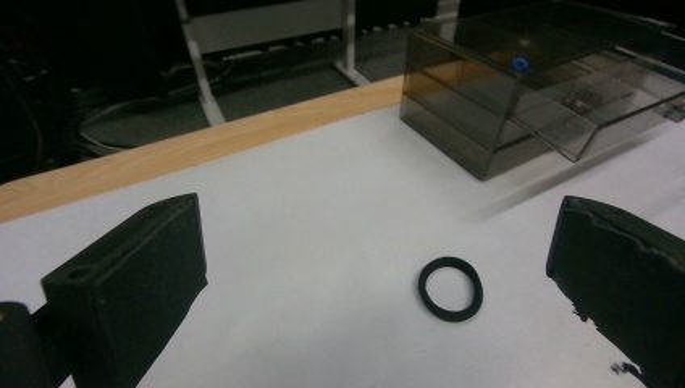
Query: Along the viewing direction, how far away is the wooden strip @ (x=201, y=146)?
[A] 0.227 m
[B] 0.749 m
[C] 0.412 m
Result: C
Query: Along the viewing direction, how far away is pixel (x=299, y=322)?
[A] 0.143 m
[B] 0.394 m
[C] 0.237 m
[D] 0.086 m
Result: C
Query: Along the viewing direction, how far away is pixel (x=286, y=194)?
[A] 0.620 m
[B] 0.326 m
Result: B
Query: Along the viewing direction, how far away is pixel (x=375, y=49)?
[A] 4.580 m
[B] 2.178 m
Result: B
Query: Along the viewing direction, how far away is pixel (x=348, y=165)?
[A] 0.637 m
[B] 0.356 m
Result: B
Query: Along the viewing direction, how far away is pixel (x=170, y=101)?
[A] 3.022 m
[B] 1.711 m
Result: B
